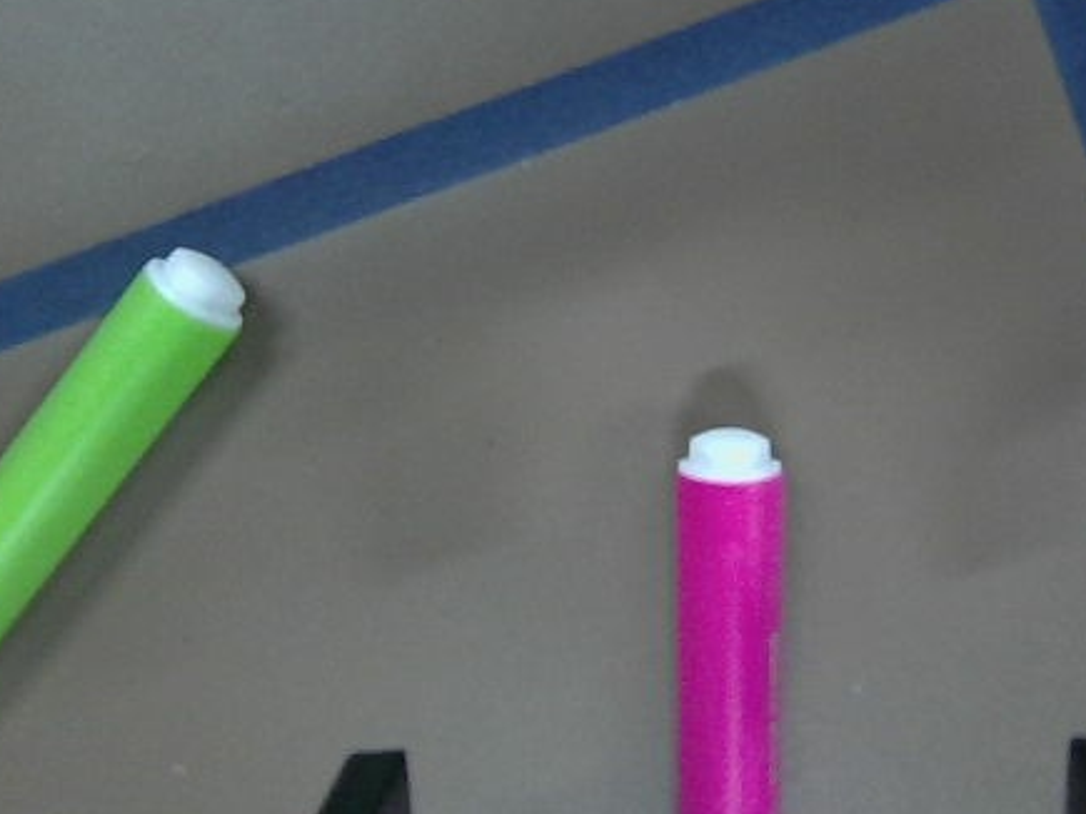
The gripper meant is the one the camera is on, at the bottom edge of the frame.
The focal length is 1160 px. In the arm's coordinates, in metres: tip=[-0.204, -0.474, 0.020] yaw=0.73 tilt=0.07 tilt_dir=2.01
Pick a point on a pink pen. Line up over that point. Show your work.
Pink pen: at (727, 488)
Spot straight below the gripper: (726, 753)
Error right in the picture ~ 0.001 m
Error up in the picture ~ 0.040 m
Picture right, in the arm's axes = (cos(yaw), sin(yaw)) = (cos(0.73), sin(0.73)) = (0.745, 0.667)
Picture up, in the arm's axes = (-sin(yaw), cos(yaw)) = (-0.667, 0.745)
Move = error right * picture right + error up * picture up = 0.001 * (0.745, 0.667) + 0.040 * (-0.667, 0.745) = (-0.026, 0.030) m
New position = tip + move = (-0.204, -0.474) + (-0.026, 0.030) = (-0.230, -0.444) m
Length of the move = sqrt((-0.026)**2 + 0.030**2) = 0.040 m
Lined up before moving (within 0.02 m)? 0.040 >= 0.02, so no
